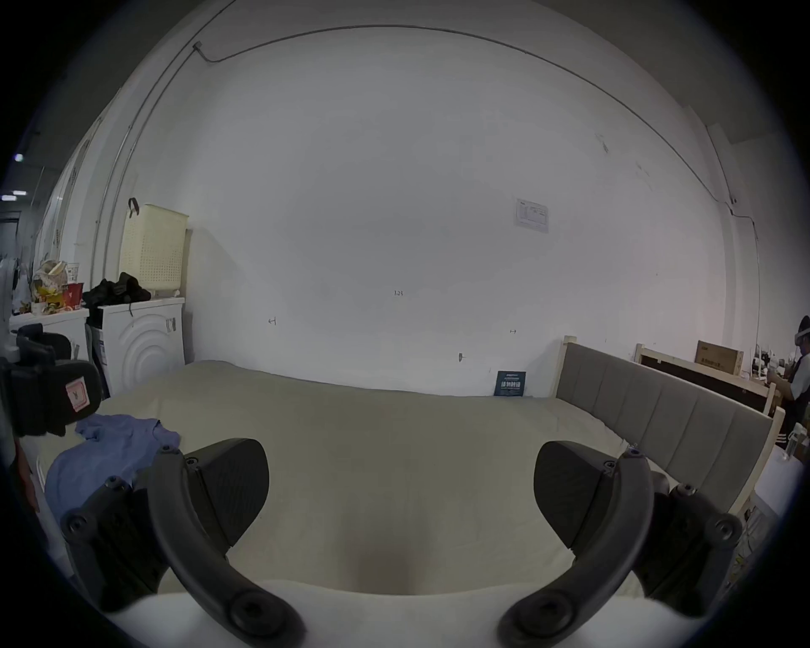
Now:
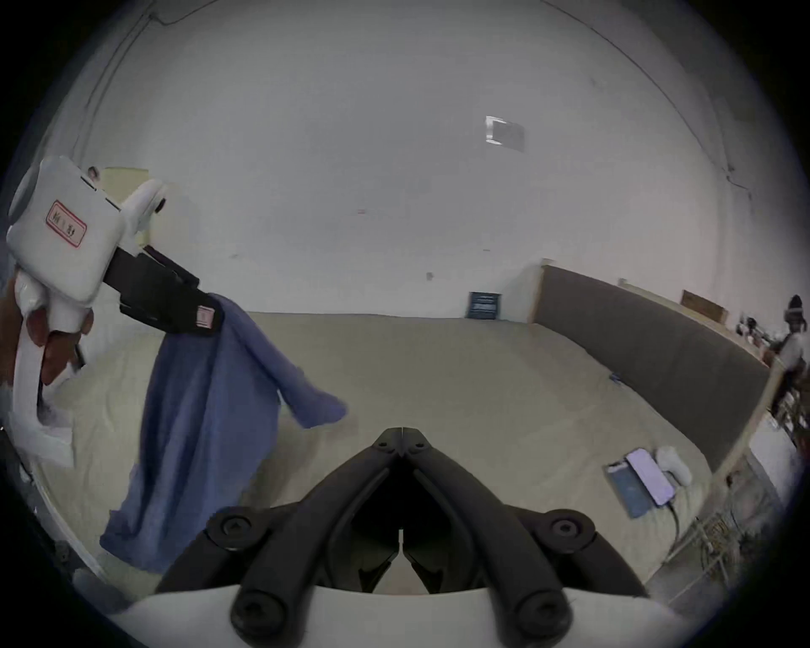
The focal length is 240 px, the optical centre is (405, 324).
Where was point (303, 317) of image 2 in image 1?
[338, 389]
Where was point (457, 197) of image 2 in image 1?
[488, 281]
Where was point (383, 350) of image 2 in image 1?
[422, 431]
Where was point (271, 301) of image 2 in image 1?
[306, 370]
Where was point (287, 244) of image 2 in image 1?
[327, 317]
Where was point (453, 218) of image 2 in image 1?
[484, 301]
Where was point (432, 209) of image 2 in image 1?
[465, 293]
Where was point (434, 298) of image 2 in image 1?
[464, 377]
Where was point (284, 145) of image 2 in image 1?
[328, 219]
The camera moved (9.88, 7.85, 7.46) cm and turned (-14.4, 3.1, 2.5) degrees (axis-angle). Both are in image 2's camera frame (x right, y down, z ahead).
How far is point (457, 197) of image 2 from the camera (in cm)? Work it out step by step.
Same point in image 1: (488, 281)
Lens distortion: too large to triangulate
Estimated depth: about 102.0 cm
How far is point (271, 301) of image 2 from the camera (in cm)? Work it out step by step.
Same point in image 1: (306, 370)
Lens distortion: too large to triangulate
Estimated depth: about 105.4 cm
